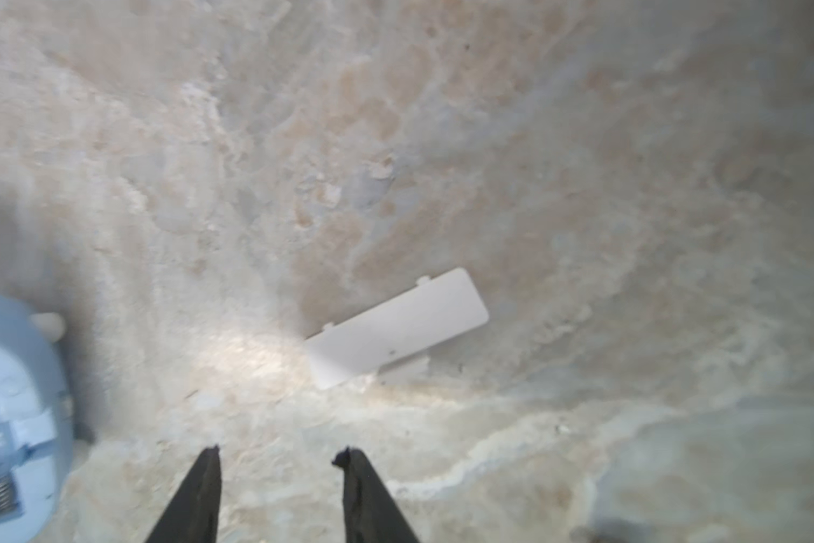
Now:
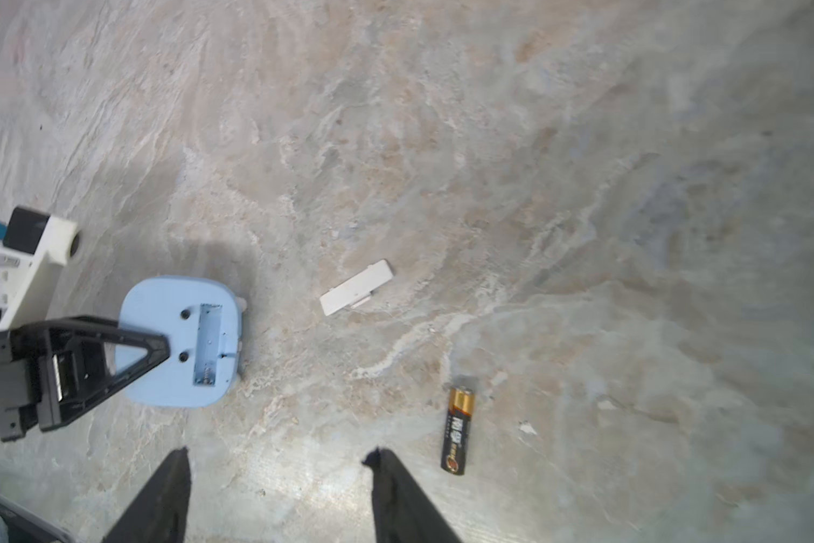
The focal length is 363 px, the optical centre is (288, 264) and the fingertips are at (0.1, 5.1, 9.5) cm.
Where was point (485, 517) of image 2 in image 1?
out of view
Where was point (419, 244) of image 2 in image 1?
[564, 231]
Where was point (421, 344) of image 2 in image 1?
[533, 453]
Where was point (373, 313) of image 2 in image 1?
[427, 384]
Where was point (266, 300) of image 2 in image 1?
[185, 337]
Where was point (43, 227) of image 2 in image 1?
out of view
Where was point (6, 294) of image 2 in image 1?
out of view
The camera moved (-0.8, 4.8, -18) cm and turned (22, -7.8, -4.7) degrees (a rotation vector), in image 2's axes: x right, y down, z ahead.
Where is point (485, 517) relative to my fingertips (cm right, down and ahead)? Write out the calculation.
Same point in image 1: out of view, so can't triangulate
Depth ≈ 22.5 cm
Right of the camera ≈ 12.3 cm
Down from the camera ≈ 14.7 cm
From the fingertips = (right, down, depth) - fingertips = (12.3, 14.7, 22.5) - (0.1, 5.1, 9.5) = (12.2, 9.6, 13.0) cm
Between the fingers? no
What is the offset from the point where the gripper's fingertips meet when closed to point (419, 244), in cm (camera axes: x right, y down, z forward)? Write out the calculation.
Same point in image 1: (564, 231)
Lens distortion: small
Without the rotation = (564, 231) rotated by (-22, 7.8, 4.7) degrees = (667, 409)
Disparity in x = 667 - 419 = 248 px
Pixels from centre = 667 - 288 = 379 px
Depth = (focal length · move right - pixels from centre · move ahead) / disparity = (363 · (-0.8) - 379 · (-18)) / 248 = (-290.4 - (-6822)) / 248 = 6531.6 / 248 = 26.3 cm
Right of the camera = (x - centre x) · depth / focal length = (419 - 288) · 26.3 / 363 = 9.5 cm
Down from the camera = (y - centre y) · depth / focal length = (244 - 264) · 26.3 / 363 = -1.4 cm
From the fingertips = (right, down, depth) - fingertips = (9.5, -1.4, 26.3) - (0.1, 5.1, 9.5) = (9.4, -6.5, 16.8) cm
Between the fingers? no
